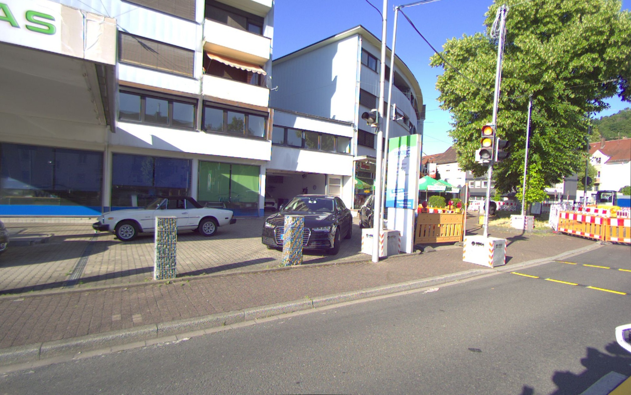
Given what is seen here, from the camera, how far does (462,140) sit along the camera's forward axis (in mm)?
17102

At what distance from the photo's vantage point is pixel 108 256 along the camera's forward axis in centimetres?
688

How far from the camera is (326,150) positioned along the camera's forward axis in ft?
67.4

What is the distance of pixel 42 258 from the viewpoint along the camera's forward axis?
6.45 meters

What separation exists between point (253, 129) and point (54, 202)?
9.95 meters

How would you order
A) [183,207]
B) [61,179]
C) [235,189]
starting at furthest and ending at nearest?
1. [235,189]
2. [61,179]
3. [183,207]

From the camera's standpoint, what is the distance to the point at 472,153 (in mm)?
8088

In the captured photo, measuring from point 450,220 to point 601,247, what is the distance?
557cm

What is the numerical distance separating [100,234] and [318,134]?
1591 cm

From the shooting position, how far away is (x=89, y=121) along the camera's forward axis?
526 inches

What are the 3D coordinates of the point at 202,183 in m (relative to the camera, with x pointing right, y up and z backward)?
(-5.91, 0.82, -16.63)

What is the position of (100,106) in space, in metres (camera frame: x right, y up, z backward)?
(-7.31, 3.01, -10.89)

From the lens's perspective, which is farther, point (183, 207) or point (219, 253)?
point (183, 207)

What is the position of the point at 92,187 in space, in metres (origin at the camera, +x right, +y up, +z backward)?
(-9.89, 0.52, -14.20)

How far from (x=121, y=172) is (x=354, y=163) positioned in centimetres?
1347

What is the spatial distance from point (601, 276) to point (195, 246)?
361 inches

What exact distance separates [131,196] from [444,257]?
45.1 feet

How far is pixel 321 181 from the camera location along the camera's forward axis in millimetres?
23298

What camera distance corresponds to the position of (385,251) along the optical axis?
8.09 meters

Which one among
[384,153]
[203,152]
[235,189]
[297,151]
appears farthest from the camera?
[297,151]

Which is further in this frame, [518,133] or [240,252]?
[518,133]

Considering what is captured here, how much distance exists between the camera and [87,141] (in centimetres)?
1392

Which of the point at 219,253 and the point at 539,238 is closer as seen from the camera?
the point at 219,253
